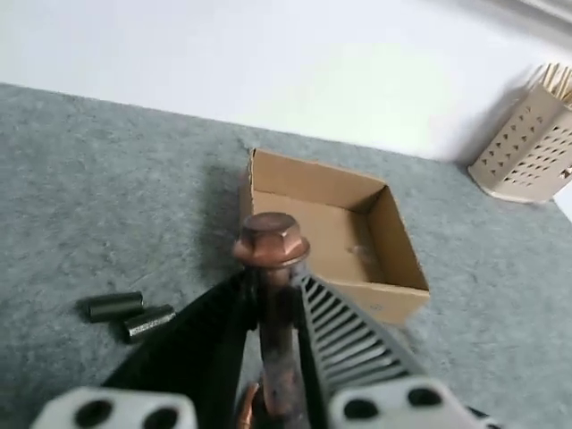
How far does the camera sit from the open cardboard box at [332, 234]? Give it in centimetres. Answer: 42.2 cm
How far does the camera sit from the perforated beige holder at [527, 147]? Give it in centimetres. Answer: 55.0 cm
How far does the camera sit from the copper bolt at [270, 242]? Give it in centimetres. Answer: 10.1 cm
How far does the camera sit from the spot at [441, 281]? Give it in centimetres. Answer: 43.4 cm
How far does the camera sit from the spot at [503, 332]? Give it in centimetres. Answer: 41.0 cm
How far does the camera sit from the spot at [74, 273]? Give it in centimetres. Answer: 29.4 cm
